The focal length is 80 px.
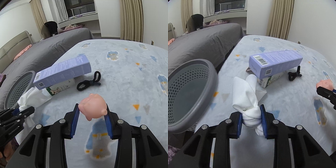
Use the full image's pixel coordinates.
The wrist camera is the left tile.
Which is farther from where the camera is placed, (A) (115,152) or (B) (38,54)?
(B) (38,54)

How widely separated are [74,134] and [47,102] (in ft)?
0.559

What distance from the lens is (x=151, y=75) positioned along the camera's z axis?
0.184 meters

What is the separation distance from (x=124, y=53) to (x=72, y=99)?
288 mm

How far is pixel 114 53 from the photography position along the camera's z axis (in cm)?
30.6

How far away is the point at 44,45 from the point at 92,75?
87.6 centimetres

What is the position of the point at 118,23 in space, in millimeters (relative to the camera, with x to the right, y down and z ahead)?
(747, -1431, 1330)

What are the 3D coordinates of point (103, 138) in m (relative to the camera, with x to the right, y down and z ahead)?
(0.033, 0.100, 0.118)

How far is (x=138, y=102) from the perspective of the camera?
144 mm

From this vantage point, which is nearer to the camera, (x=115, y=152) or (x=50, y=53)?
(x=115, y=152)

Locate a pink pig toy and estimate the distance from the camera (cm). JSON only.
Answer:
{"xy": [92, 107], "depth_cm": 9.1}

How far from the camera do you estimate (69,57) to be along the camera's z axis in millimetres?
367

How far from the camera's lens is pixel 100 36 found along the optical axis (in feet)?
6.698

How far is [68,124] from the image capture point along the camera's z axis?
75 millimetres

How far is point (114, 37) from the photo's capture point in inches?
65.44

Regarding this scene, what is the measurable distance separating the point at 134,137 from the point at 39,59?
68.5 cm

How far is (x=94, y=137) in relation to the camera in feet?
0.405

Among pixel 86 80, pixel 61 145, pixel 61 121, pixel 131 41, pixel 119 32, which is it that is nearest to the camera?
pixel 61 145

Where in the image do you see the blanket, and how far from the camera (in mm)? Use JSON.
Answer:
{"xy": [148, 84], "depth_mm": 167}
